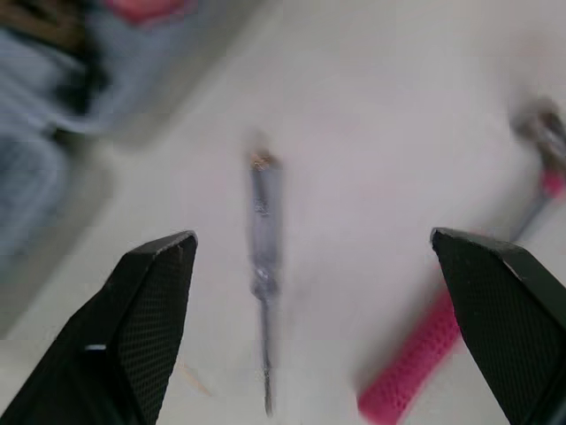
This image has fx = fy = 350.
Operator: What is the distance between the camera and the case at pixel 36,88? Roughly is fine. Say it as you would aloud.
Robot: Fifteen centimetres.
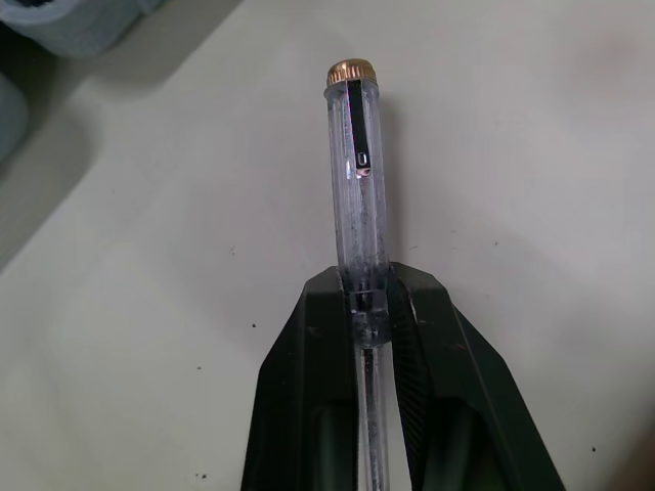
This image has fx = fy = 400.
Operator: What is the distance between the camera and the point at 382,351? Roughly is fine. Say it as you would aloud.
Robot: Ten centimetres.
